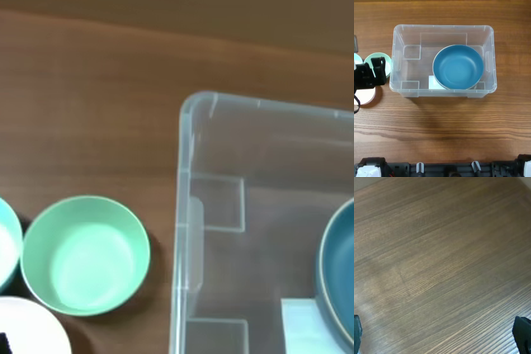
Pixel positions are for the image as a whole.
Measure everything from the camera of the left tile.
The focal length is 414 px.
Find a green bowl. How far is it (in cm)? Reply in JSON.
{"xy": [85, 254], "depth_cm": 43.5}
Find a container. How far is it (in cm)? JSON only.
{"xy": [183, 232], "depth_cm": 32.7}
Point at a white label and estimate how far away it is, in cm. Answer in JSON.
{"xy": [312, 331], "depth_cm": 44.3}
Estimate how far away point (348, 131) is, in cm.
41.7
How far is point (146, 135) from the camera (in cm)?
51.1
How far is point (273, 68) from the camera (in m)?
0.596
